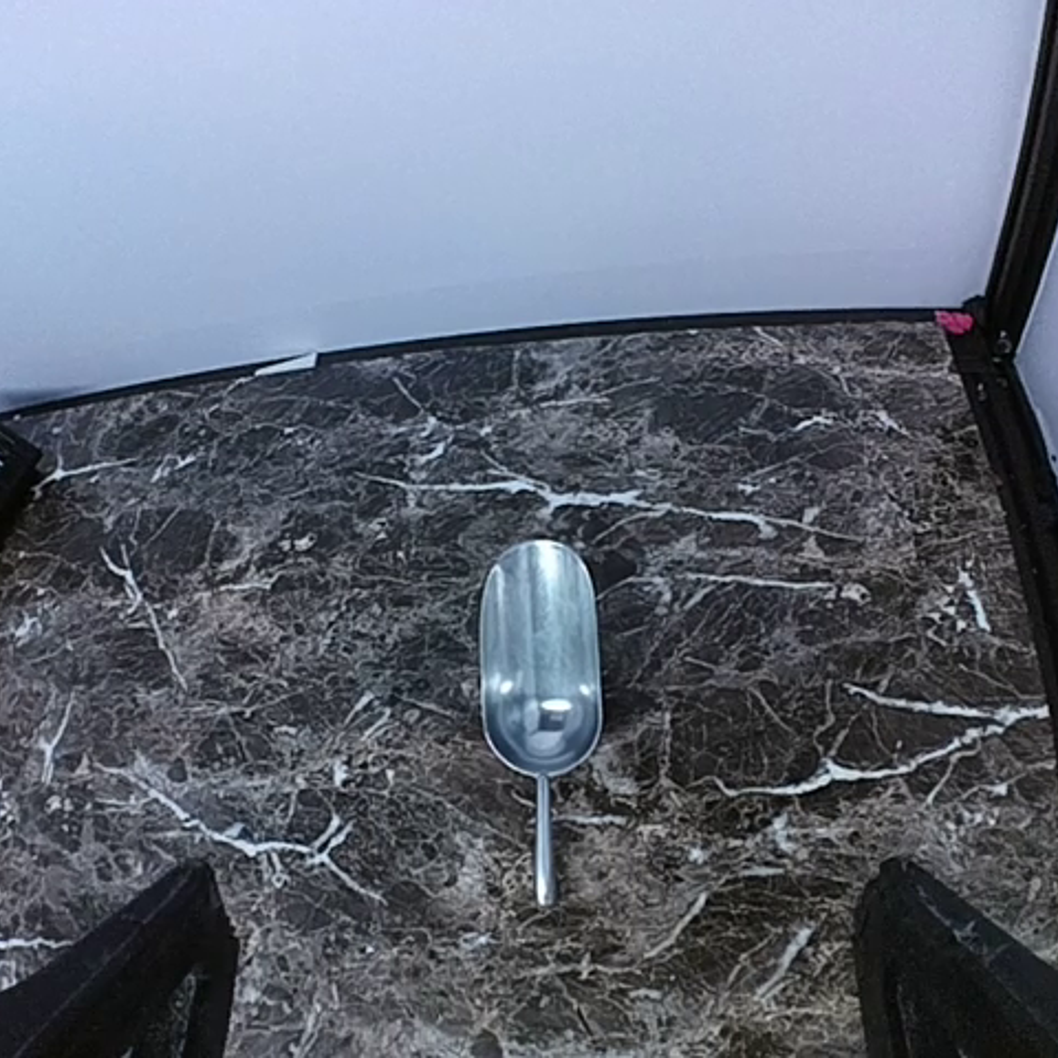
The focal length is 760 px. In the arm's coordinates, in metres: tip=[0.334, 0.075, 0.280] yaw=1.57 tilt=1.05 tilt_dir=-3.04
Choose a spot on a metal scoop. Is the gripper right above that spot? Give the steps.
Metal scoop: pixel (543, 662)
Going straight down, the gripper lands at: (650, 957)
Gap right in the picture ≈ -0.042 m
Gap up in the picture ≈ 0.137 m
Picture right, in the arm's axes = (cos(yaw), sin(yaw)) = (cos(1.57), sin(1.57)) = (0.001, 1.000)
Picture up, in the arm's axes = (-sin(yaw), cos(yaw)) = (-1.000, 0.001)
Move = gap right × picture right + gap up × picture up = -0.042 × (0.001, 1.000) + 0.137 × (-1.000, 0.001) = (-0.137, -0.042) m
Target = tip + move = (0.334, 0.075) + (-0.137, -0.042) = (0.197, 0.033) m
Length of the move = √((-0.137)² + (-0.042)²) = 0.143 m
Lined up (within 0.02 m)? 0.143 ≥ 0.02, so no
